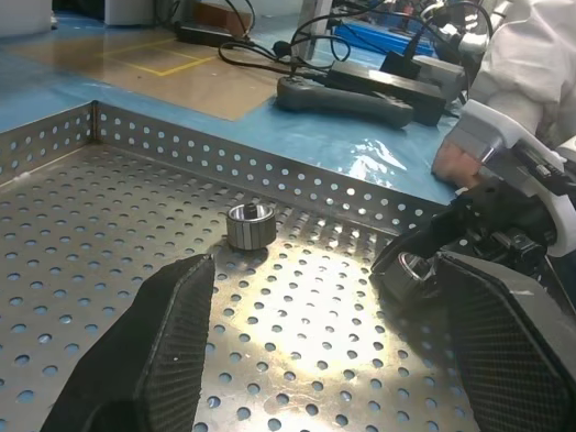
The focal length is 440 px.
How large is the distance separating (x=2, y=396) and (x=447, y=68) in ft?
2.794

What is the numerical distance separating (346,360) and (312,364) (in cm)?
2.1

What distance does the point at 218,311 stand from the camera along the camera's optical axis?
25.0cm

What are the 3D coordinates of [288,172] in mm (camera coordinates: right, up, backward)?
(1, 37, -371)

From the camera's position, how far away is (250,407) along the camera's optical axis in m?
0.199

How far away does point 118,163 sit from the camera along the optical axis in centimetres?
37.4

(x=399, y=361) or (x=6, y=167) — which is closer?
(x=399, y=361)

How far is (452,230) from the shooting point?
0.953ft

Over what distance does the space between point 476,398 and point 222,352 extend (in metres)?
0.162

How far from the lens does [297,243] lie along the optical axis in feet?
1.073

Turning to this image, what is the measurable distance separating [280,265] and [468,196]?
0.133 m

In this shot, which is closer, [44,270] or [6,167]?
[44,270]

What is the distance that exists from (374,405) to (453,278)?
144mm

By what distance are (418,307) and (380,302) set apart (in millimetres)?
26

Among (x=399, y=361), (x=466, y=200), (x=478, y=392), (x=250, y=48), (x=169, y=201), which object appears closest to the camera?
(x=478, y=392)

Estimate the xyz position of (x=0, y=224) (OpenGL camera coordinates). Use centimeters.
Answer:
(-18.5, -0.6, -27.3)

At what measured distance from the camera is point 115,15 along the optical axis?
87.1cm

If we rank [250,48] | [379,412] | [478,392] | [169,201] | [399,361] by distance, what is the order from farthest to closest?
[250,48], [169,201], [399,361], [379,412], [478,392]

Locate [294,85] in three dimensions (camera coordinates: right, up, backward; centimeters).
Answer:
(0.9, 18.7, -62.7)

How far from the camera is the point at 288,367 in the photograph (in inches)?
8.83

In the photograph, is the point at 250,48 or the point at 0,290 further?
the point at 250,48

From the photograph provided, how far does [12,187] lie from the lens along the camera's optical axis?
0.311 metres

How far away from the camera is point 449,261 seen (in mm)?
101
